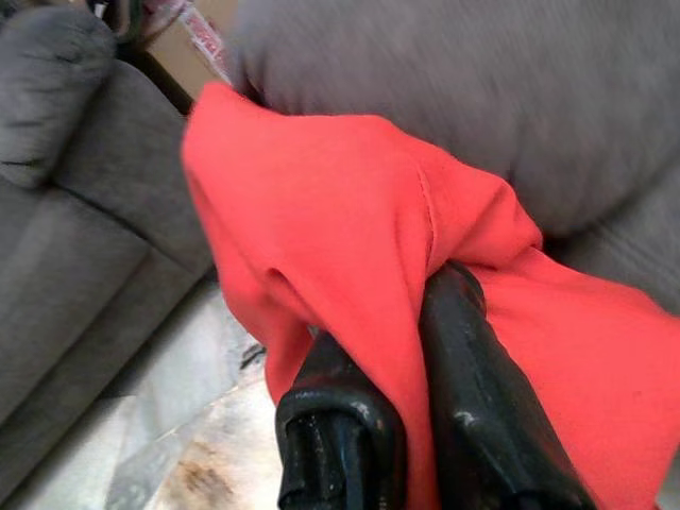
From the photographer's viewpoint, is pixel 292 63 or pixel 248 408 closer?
pixel 292 63

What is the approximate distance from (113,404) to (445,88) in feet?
3.45

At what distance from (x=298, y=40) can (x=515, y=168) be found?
121mm

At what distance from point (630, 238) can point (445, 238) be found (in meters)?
0.18

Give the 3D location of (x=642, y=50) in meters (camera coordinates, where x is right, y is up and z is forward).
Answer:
(0.131, 0.087, 0.182)

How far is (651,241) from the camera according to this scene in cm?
20.6

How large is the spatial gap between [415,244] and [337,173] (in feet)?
0.07

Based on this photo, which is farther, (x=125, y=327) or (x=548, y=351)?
(x=125, y=327)

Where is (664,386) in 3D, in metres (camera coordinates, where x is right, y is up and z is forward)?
(0.067, -0.027, 0.087)

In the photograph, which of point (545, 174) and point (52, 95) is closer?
point (545, 174)

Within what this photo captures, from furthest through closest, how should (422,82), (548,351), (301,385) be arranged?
(422,82) → (548,351) → (301,385)

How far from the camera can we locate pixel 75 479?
91.5 centimetres

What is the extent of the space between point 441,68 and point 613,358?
133 mm

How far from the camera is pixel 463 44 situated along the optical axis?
0.576ft

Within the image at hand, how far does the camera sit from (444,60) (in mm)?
178

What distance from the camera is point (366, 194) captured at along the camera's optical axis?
0.246 ft

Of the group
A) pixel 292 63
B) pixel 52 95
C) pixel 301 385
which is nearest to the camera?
pixel 301 385

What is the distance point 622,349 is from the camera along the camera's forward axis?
9.4 cm

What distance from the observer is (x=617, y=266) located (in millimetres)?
220

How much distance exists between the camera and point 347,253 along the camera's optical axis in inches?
2.67

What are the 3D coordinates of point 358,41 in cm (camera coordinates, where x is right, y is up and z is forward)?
(0.9, 9.5, 19.2)

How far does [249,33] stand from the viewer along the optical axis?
0.766 ft
